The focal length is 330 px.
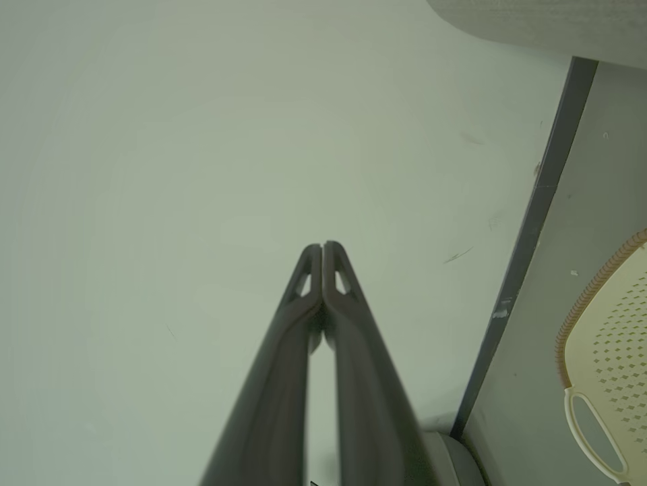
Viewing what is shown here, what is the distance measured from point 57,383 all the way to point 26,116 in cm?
66.0

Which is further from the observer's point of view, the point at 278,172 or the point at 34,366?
the point at 34,366

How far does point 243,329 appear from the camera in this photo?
742 millimetres

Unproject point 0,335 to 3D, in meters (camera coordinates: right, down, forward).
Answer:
(-0.683, 0.197, 0.644)

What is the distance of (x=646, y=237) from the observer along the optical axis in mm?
328

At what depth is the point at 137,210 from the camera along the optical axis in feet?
1.766

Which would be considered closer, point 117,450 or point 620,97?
point 620,97

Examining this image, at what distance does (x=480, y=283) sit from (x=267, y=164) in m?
0.544

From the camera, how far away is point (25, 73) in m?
0.397

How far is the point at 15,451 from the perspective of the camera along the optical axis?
0.922 metres

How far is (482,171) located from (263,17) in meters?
0.425

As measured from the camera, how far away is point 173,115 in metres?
0.463

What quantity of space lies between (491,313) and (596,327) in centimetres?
40.0

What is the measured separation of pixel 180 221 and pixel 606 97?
0.692m

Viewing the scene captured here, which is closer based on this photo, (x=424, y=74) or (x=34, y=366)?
(x=424, y=74)

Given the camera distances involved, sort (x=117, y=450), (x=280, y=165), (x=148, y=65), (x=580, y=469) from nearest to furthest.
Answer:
(x=148, y=65) → (x=280, y=165) → (x=580, y=469) → (x=117, y=450)

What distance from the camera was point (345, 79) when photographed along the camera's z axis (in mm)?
469

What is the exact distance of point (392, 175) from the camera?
1.877ft

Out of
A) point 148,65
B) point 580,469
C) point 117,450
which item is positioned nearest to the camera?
point 148,65

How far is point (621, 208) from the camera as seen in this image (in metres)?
0.499

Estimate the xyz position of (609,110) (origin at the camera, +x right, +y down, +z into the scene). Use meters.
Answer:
(0.422, -0.196, 0.492)

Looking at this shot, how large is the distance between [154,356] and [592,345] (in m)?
0.821

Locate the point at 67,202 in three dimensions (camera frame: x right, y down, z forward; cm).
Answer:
(-41.4, -6.5, 50.9)
